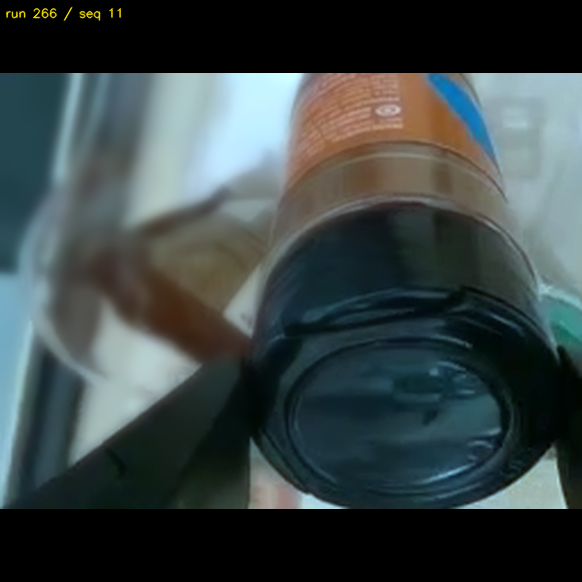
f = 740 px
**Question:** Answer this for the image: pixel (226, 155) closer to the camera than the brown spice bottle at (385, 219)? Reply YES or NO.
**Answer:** NO

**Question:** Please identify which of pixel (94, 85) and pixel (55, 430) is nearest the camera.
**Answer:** Pixel (94, 85)

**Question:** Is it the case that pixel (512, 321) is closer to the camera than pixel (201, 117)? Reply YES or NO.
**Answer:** YES

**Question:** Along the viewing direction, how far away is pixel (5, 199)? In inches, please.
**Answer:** 26.3 in

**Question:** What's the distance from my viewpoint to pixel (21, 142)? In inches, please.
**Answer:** 25.5 in

